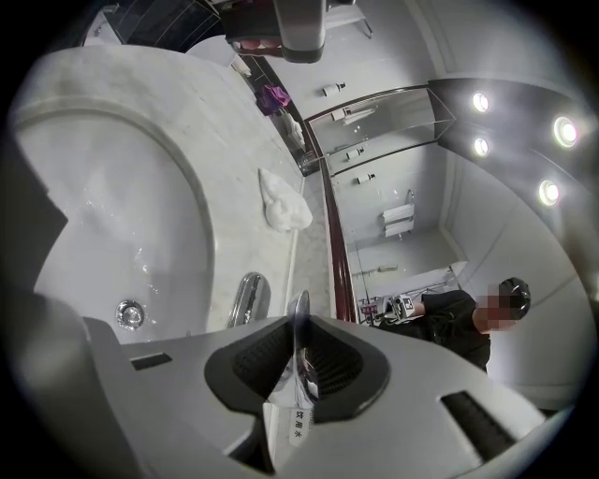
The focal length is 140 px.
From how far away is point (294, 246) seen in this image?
0.375m

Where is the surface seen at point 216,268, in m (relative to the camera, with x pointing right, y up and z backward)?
(-0.107, -0.035, -0.164)

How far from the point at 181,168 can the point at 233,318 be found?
0.213m

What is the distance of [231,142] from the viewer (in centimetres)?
24.7

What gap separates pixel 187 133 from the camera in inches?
5.94

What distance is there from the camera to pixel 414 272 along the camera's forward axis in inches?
52.69

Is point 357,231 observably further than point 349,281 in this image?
Yes

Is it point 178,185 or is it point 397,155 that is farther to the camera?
point 397,155

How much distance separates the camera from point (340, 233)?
335 millimetres

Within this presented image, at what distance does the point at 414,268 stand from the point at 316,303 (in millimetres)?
1705

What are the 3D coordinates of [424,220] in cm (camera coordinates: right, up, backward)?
(150.6, 26.3, -138.0)

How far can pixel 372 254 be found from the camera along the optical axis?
5.667ft

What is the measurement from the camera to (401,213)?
51.34 inches

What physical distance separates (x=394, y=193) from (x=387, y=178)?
185mm

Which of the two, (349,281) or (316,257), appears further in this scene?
(316,257)

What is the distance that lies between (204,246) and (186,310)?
0.079 metres

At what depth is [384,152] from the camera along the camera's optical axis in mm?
1003
